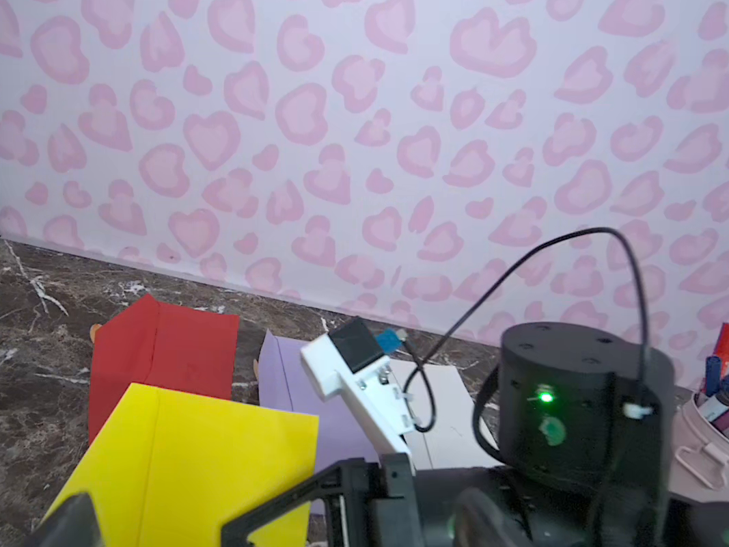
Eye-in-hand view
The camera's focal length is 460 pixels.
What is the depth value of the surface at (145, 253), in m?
0.628 metres

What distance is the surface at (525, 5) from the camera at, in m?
0.550 metres

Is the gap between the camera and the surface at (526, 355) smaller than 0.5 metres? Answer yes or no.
yes

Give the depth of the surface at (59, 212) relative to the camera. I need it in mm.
576 millimetres

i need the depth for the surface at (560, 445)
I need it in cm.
23.3 centimetres

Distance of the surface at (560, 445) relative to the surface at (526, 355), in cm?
3.9 centimetres

